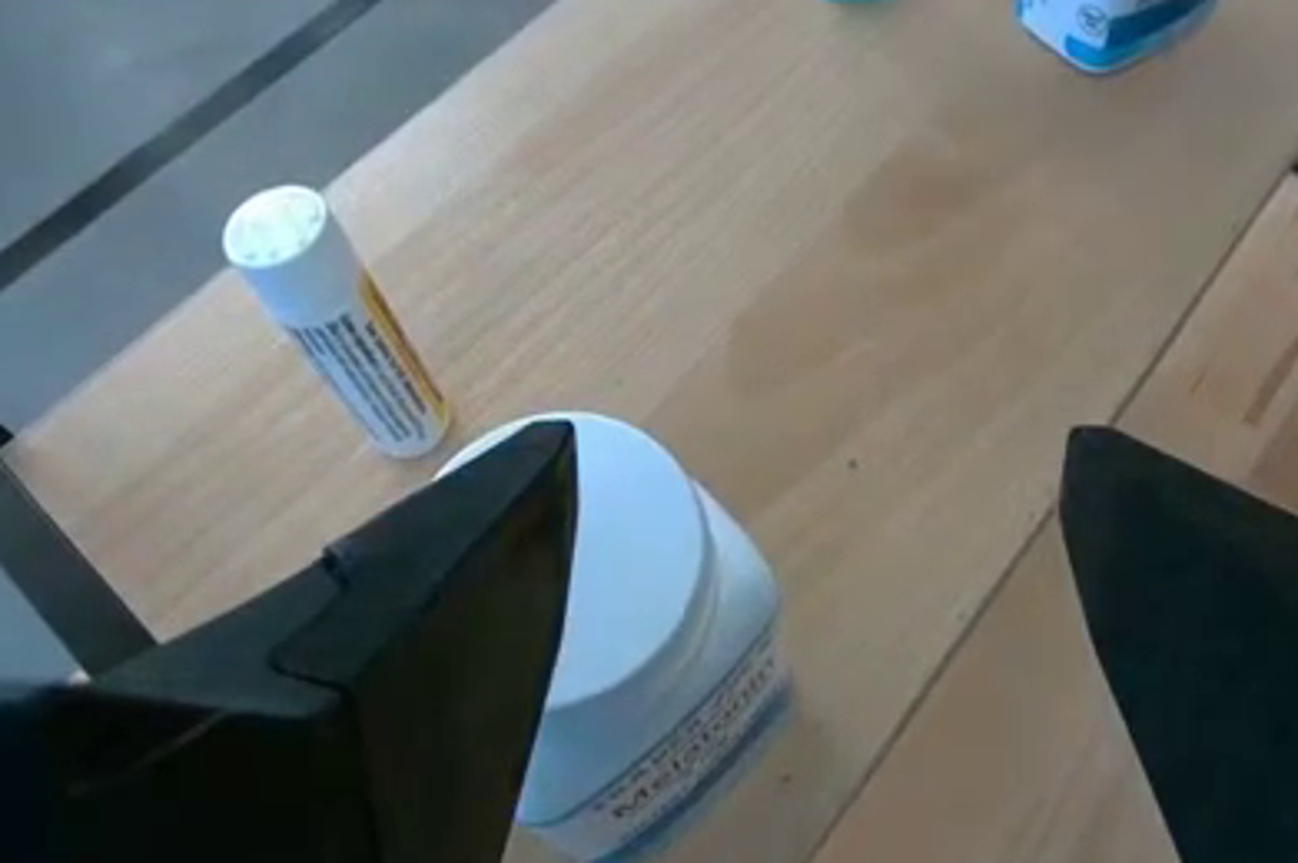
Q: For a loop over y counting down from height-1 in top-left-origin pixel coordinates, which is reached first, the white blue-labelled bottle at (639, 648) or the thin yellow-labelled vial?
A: the white blue-labelled bottle
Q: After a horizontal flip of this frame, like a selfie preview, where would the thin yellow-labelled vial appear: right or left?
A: right
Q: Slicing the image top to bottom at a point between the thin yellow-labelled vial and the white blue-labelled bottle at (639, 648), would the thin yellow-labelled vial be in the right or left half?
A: left
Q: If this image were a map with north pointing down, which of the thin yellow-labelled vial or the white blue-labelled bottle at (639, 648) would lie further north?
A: the white blue-labelled bottle
